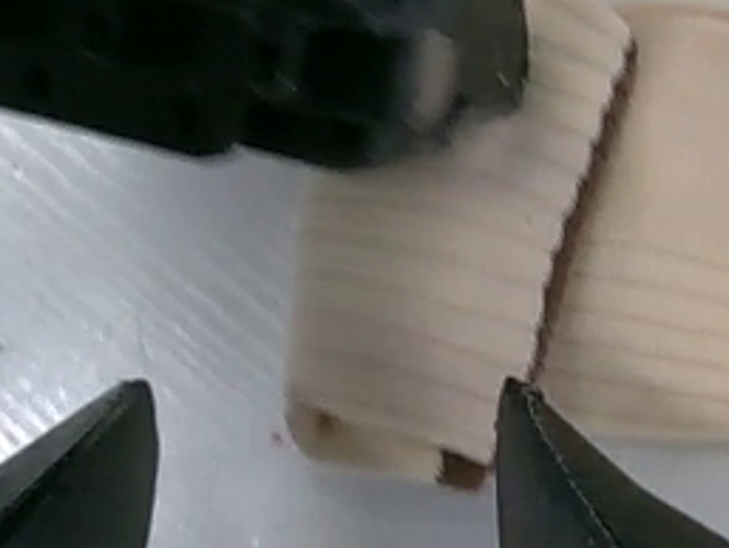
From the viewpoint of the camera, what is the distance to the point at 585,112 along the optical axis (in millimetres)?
200

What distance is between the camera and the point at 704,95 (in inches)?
8.37

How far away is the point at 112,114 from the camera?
0.373ft

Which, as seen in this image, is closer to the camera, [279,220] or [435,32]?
[435,32]

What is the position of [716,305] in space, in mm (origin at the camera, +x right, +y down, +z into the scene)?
(67, 6, 211)

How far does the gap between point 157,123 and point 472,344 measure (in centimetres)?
9.5

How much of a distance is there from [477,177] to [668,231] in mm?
41

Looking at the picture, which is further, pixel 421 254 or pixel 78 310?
pixel 78 310

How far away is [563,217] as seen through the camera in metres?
0.200

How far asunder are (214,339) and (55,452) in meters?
0.096

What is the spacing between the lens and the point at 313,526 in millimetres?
209

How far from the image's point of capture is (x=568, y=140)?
0.654ft

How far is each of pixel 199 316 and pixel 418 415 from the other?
1.98 inches

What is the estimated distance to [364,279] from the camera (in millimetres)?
192

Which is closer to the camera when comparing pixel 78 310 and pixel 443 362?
pixel 443 362

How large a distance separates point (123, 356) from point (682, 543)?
0.141 metres

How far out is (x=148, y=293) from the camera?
21.4 centimetres

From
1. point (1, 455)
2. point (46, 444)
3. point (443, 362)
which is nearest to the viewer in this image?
point (46, 444)

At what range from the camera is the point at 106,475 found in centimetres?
12.2

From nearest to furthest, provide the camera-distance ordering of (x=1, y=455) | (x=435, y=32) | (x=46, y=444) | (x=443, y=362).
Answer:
(x=435, y=32) < (x=46, y=444) < (x=443, y=362) < (x=1, y=455)

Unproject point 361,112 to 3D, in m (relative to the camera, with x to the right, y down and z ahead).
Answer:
(0.000, -0.014, 0.099)

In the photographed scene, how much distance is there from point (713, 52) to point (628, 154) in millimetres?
26

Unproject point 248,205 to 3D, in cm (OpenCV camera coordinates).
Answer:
(-2.2, -1.3, 21.5)
